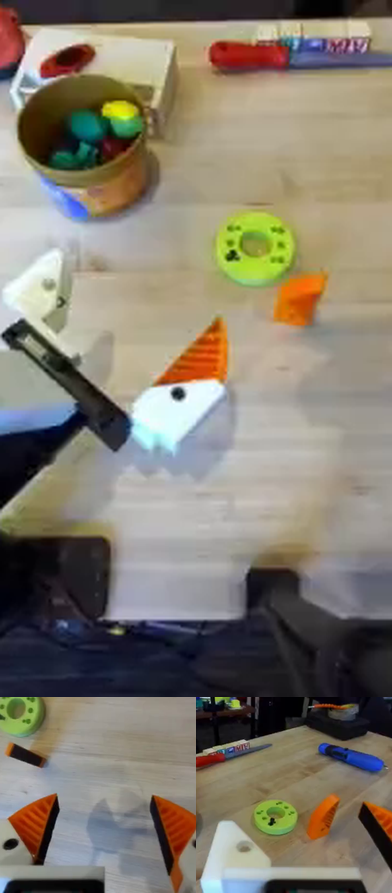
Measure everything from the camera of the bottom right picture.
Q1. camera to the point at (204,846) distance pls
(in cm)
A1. approximately 33.1cm

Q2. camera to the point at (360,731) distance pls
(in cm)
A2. approximately 87.4cm

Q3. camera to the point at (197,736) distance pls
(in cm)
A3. approximately 289.9cm

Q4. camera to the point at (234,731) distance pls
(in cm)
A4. approximately 311.5cm

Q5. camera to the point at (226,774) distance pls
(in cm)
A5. approximately 52.8cm

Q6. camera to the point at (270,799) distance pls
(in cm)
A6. approximately 46.4cm

